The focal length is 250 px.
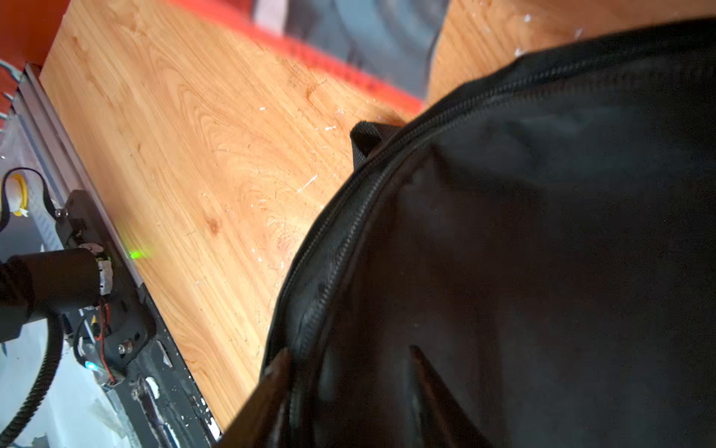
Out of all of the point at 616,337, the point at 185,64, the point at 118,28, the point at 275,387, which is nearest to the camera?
the point at 275,387

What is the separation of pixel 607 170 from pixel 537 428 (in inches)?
5.16

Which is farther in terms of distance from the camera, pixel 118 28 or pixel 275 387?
pixel 118 28

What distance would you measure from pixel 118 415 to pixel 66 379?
114 millimetres

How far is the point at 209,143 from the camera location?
0.236 metres

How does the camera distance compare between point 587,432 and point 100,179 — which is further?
point 100,179

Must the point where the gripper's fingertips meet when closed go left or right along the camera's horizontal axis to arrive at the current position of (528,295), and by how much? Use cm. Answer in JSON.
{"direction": "right", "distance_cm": 10.0}

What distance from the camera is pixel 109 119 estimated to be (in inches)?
11.47

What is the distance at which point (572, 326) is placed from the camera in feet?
0.431

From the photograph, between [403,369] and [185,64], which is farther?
[185,64]

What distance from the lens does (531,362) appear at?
13.7 cm

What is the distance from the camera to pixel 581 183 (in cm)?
12.9

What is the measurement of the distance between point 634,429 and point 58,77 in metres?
0.623

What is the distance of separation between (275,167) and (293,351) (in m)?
0.156

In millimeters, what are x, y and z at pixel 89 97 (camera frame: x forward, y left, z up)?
(305, 318, 136)

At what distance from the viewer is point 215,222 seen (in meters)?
0.236

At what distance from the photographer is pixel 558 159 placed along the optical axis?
130 millimetres

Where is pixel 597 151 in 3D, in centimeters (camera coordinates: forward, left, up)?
(12.3, -12.2, 3.0)

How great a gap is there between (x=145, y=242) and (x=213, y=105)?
0.528 ft

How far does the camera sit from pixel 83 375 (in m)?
0.320

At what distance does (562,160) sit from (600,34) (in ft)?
0.223

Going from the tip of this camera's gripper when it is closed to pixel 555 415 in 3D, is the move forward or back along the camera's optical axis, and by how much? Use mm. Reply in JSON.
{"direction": "forward", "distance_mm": 38}

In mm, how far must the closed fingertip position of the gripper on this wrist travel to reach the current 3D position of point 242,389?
192

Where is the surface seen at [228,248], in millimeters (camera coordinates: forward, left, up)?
(231, 113, -27)

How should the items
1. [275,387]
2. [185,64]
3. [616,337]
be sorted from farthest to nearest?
1. [185,64]
2. [616,337]
3. [275,387]

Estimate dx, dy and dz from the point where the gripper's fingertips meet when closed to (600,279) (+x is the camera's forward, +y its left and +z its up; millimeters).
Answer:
(33, -128, 20)

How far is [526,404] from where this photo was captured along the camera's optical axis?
0.450 ft
